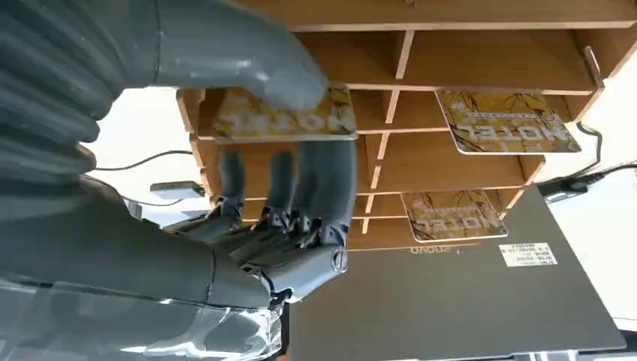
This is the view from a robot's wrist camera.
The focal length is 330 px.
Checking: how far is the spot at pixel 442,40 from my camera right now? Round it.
17 cm
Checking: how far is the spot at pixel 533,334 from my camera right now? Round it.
35 cm
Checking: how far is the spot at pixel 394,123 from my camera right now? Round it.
17 cm
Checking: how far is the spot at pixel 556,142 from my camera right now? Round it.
13 cm
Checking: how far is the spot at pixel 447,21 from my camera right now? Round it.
13 cm
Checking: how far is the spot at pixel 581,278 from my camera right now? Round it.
39 cm
